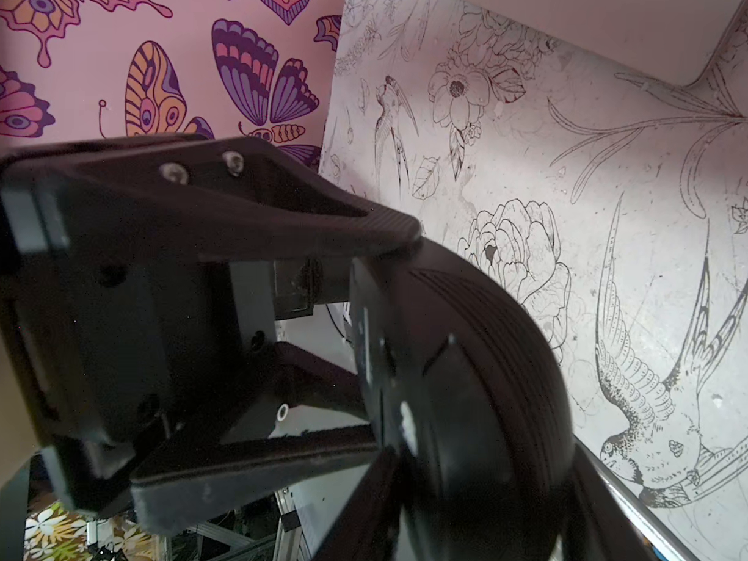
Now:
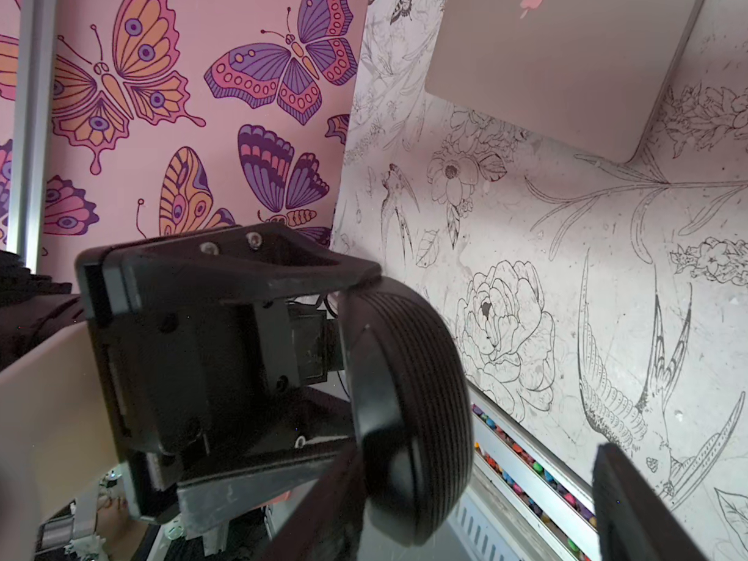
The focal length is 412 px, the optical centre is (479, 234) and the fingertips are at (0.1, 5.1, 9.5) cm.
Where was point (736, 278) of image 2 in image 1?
out of view
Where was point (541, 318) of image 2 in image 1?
[555, 269]
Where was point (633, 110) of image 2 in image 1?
[710, 16]
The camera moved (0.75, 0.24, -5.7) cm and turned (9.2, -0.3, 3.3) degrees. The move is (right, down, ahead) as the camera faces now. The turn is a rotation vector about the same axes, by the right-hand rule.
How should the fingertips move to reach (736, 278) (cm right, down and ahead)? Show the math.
Match in image 1: out of view, so can't triangulate
Estimated depth ≈ 24.1 cm
Right of the camera ≈ 15.1 cm
Down from the camera ≈ 2.4 cm
From the fingertips = (right, down, depth) - fingertips = (15.1, 2.4, 24.1) - (0.1, 5.1, 9.5) = (15.0, -2.7, 14.6) cm
Is that point where the fingertips would close? no
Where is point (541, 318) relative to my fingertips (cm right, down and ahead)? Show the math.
Match in image 1: (555, 269)
Lens distortion: small
Without the rotation = (555, 269) rotated by (-9.2, 0.3, -3.3) degrees = (563, 332)
Shift in x = 563 - 541 = 22 px
Pixels from centre = 563 - 479 = 84 px
Depth = (focal length * move right - pixels from centre * move ahead) / shift = (412 * 0.75 - 84 * (-5.7)) / 22 = (309 - (-478.8)) / 22 = 787.8 / 22 = 35.8 cm
Right of the camera ≈ 5.5 cm
Down from the camera ≈ 6.8 cm
From the fingertips = (right, down, depth) - fingertips = (5.5, 6.8, 35.8) - (0.1, 5.1, 9.5) = (5.4, 1.7, 26.3) cm
Is that point where the fingertips would close? no
